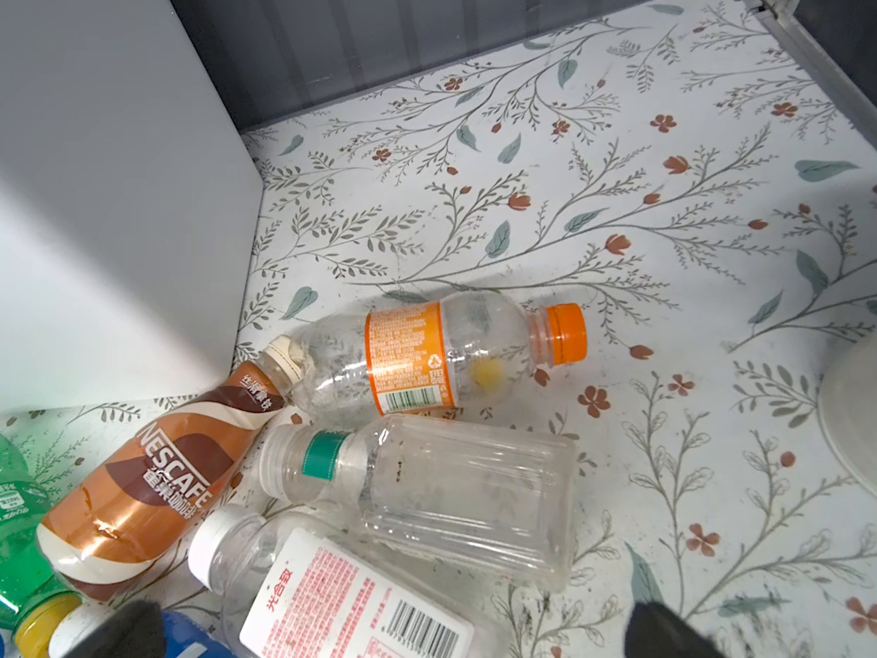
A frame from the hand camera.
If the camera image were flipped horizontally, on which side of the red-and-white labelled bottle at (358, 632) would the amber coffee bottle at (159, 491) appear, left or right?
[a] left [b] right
[b]
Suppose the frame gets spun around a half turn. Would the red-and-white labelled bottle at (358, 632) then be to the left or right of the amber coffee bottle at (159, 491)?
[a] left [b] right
[a]
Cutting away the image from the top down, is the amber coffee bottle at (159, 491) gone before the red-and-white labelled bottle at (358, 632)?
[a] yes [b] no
[a]
